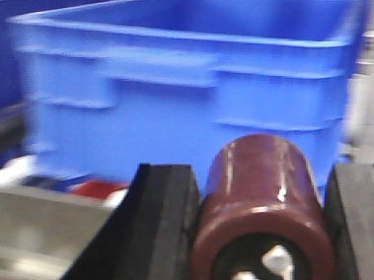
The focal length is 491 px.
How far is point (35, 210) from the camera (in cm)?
45.4
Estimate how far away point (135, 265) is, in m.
0.080
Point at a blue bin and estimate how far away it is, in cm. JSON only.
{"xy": [192, 59], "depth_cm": 42.7}
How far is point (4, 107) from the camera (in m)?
0.657
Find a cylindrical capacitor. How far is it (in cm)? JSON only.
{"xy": [264, 192], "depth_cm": 10.3}
